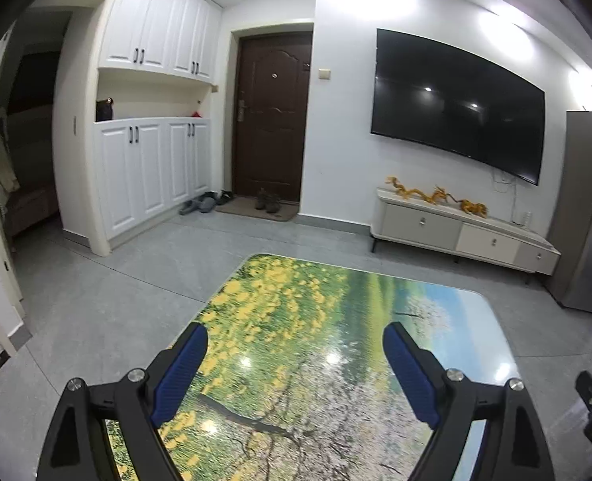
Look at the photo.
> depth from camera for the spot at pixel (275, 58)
6.9 feet.
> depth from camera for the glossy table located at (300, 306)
1.4 feet.
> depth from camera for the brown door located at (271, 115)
7.8 feet.
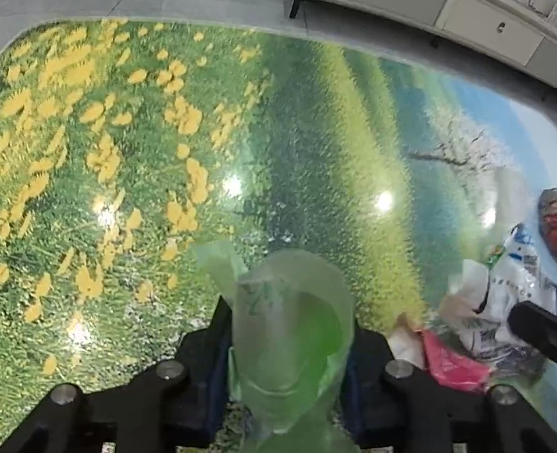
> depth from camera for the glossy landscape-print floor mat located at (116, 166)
0.6 feet.
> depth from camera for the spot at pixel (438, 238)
0.6 feet.
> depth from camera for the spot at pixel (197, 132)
0.6 feet.
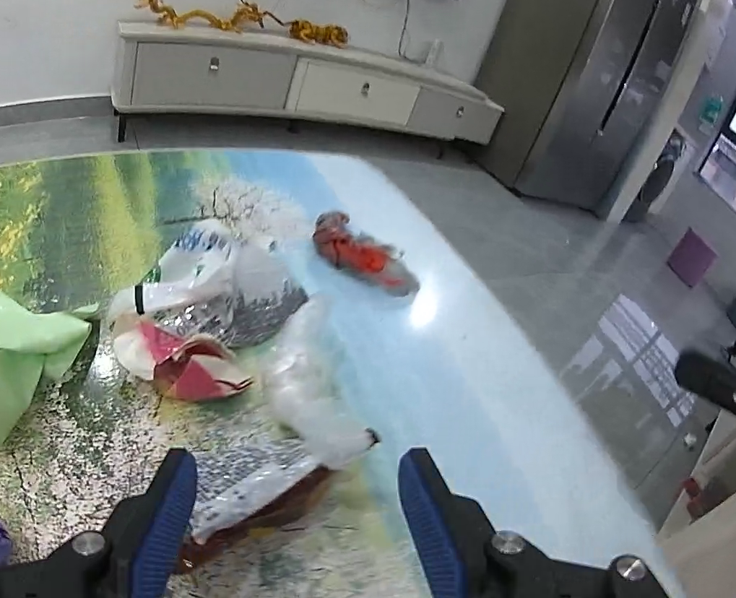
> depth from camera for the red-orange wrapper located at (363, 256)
1.1 feet.
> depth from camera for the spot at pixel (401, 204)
1.5 feet.
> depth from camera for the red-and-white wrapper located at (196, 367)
0.6 feet.
